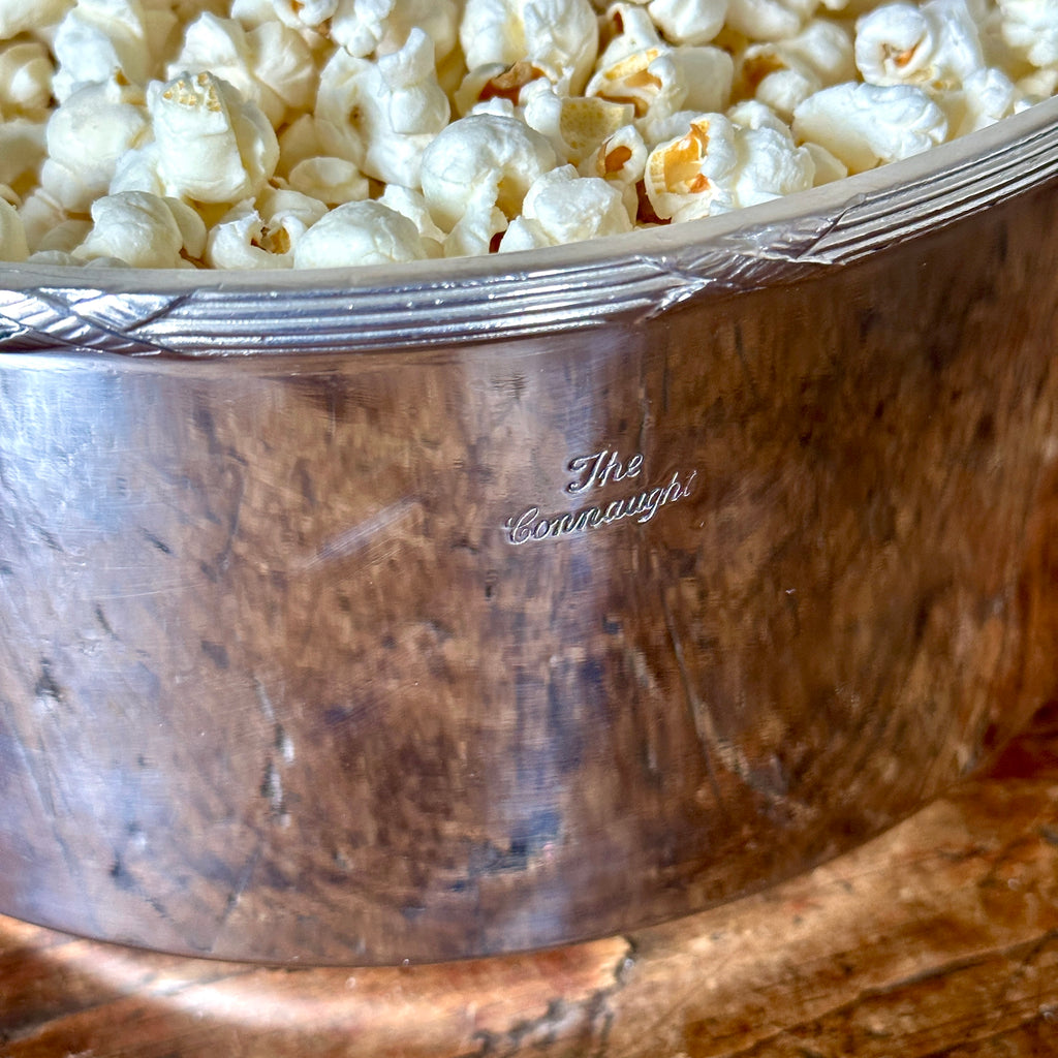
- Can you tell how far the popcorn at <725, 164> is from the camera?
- 37.1 cm
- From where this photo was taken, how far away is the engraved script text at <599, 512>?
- 34.9 cm
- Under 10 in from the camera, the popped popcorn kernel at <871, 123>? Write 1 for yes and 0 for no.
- 0
